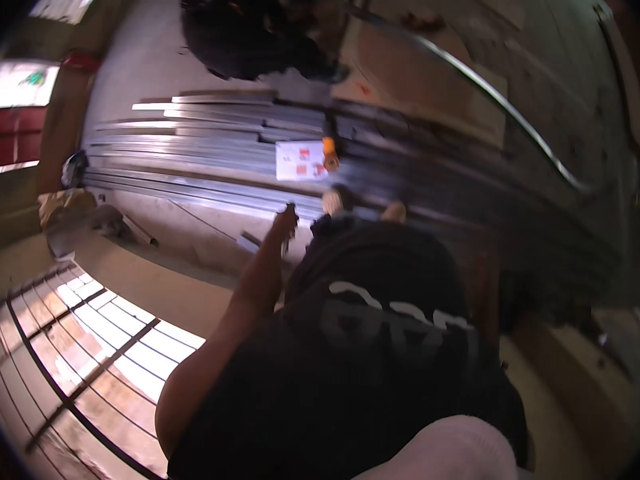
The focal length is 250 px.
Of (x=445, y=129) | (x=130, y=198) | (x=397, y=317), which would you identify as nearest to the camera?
(x=397, y=317)

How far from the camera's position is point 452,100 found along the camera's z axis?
1.018 metres

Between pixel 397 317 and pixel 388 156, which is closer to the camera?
pixel 397 317

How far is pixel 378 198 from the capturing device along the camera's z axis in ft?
4.211

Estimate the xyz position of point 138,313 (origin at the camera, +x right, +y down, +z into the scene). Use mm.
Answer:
(-894, 356, 920)

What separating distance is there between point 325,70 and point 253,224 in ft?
3.247

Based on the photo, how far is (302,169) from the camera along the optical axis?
1.294 meters

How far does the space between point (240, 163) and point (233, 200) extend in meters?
0.222

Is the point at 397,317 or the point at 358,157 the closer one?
the point at 397,317

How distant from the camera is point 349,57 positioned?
109.4 cm

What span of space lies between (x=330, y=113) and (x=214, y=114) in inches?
27.68

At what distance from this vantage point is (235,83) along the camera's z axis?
1.133 m

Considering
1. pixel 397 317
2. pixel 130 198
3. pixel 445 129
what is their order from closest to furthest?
pixel 397 317, pixel 445 129, pixel 130 198

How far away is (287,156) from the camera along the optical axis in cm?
128.3

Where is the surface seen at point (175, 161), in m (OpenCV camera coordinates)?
(-0.936, -0.497, 1.321)

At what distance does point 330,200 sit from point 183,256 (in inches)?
42.01

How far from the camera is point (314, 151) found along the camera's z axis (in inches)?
49.03

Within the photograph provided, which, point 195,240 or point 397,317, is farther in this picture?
point 195,240

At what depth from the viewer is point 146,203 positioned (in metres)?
1.420

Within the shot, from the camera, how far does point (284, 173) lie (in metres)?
1.311

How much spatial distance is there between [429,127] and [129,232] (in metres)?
2.133

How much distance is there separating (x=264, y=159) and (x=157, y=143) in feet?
2.716

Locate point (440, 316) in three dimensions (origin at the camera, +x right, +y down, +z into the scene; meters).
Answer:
(0.143, 0.092, 0.258)
